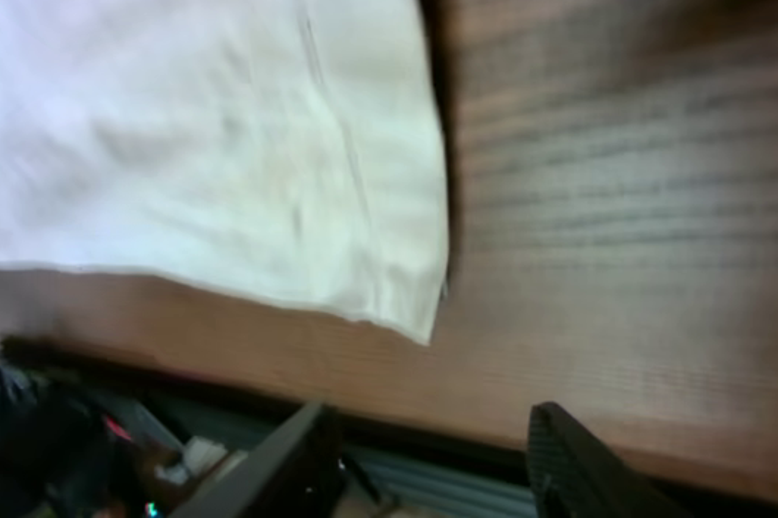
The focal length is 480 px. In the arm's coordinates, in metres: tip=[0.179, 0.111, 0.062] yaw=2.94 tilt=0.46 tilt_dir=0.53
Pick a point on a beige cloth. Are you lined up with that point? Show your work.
Beige cloth: at (206, 141)
Spot straight below the gripper: (515, 215)
Offset right in the image ≈ -0.120 m
Offset up in the image ≈ 0.001 m
Image right, in the arm's axes = (cos(yaw), sin(yaw)) = (cos(2.94), sin(2.94)) = (-0.980, 0.200)
Image up, in the arm's axes = (-sin(yaw), cos(yaw)) = (-0.200, -0.980)
Move = offset right * image right + offset up * image up = -0.120 * (-0.980, 0.200) + 0.001 * (-0.200, -0.980) = (0.117, -0.025) m
Target = tip + move = (0.179, 0.111) + (0.117, -0.025) = (0.296, 0.086) m
Distance to move = sqrt(0.117^2 + (-0.025)^2) = 0.120 m
Lined up (within 0.02 m)? 0.120 >= 0.02, so no
